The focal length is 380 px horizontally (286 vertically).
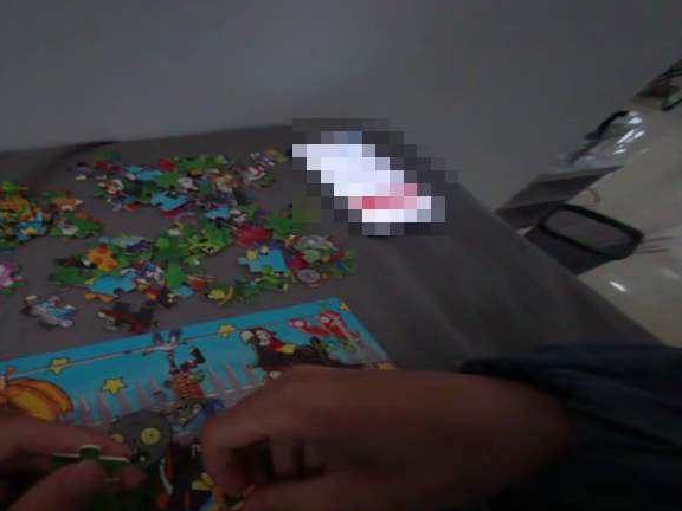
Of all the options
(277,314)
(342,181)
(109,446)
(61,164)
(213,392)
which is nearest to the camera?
(109,446)

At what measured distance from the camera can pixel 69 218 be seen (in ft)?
0.87

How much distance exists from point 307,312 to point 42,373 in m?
0.18

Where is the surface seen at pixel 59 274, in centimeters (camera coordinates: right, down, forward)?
(-19.1, 1.2, 22.3)

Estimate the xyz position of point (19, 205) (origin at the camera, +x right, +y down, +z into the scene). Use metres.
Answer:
(-0.249, -0.062, 0.252)

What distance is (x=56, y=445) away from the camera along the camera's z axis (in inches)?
3.73

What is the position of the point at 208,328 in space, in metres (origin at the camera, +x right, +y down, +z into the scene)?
(-0.081, 0.062, 0.233)

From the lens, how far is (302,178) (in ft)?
1.36

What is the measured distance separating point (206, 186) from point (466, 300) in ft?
0.80

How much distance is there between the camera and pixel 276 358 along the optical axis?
235 mm

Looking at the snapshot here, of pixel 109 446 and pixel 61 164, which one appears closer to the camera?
pixel 109 446

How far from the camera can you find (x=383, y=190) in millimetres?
401

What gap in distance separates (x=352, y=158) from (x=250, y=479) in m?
0.37

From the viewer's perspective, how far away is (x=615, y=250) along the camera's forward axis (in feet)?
4.35

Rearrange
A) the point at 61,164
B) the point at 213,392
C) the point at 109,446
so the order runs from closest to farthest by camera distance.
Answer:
the point at 109,446
the point at 213,392
the point at 61,164

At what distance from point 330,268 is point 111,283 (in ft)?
0.55

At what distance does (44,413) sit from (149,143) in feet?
1.13

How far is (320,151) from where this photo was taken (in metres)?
0.42

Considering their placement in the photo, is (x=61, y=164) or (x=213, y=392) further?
(x=61, y=164)

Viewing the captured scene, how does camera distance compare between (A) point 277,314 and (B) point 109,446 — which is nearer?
(B) point 109,446

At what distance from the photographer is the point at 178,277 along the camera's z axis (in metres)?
0.26

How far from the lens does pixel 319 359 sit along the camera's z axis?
0.25 m

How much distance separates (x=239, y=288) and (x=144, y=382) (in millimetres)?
113
